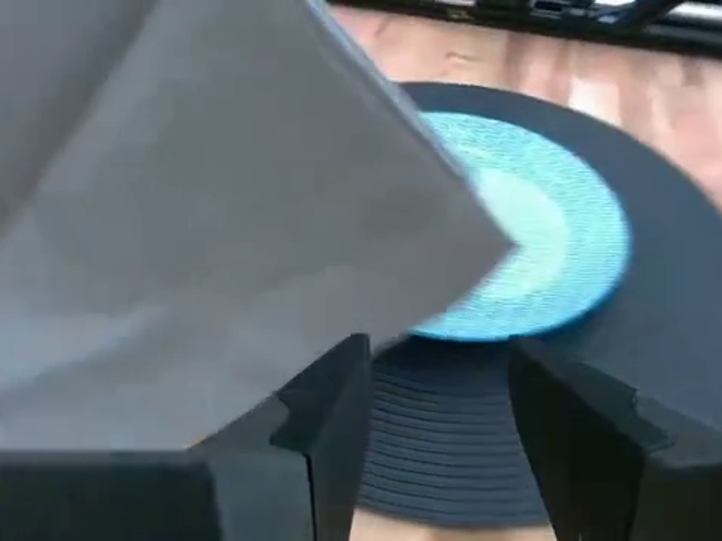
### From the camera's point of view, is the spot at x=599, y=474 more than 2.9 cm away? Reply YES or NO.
YES.

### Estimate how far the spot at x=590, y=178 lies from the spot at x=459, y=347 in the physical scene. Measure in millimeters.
My estimate is 164 mm.

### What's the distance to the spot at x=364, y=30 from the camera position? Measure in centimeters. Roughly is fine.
56 cm.

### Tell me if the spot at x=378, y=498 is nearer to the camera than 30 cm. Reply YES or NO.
YES.

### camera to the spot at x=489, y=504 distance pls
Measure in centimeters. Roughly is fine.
Somewhere near 19 cm.

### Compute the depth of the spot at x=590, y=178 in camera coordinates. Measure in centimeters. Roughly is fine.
It's roughly 32 cm from the lens.

